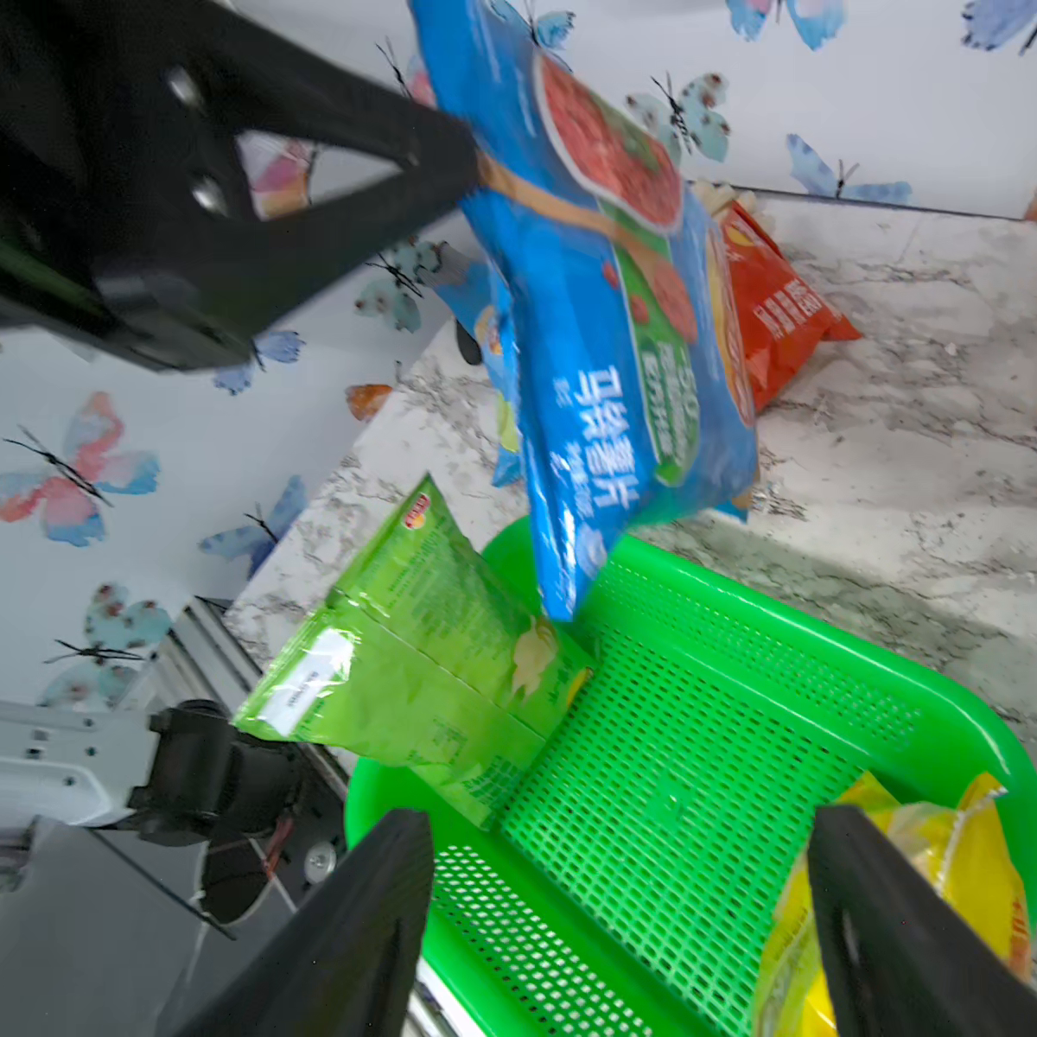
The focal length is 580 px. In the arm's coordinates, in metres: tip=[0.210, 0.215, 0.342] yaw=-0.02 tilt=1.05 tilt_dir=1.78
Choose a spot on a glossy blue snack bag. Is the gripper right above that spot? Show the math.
Glossy blue snack bag: pixel (615, 314)
Where the gripper would land: (801, 883)
Error right in the image ≈ 0.001 m
Error up in the image ≈ 0.121 m
Image right, in the arm's axes = (cos(yaw), sin(yaw)) = (cos(-0.02), sin(-0.02)) = (1.000, -0.020)
Image up, in the arm's axes = (-sin(yaw), cos(yaw)) = (0.020, 1.000)
Move = error right × image right + error up × image up = 0.001 × (1.000, -0.020) + 0.121 × (0.020, 1.000) = (0.003, 0.121) m
Goal = tip + move = (0.210, 0.215) + (0.003, 0.121) = (0.213, 0.336) m
Length of the move = √(0.003² + 0.121²) = 0.121 m
Lined up (within 0.02 m)? 0.121 ≥ 0.02, so no
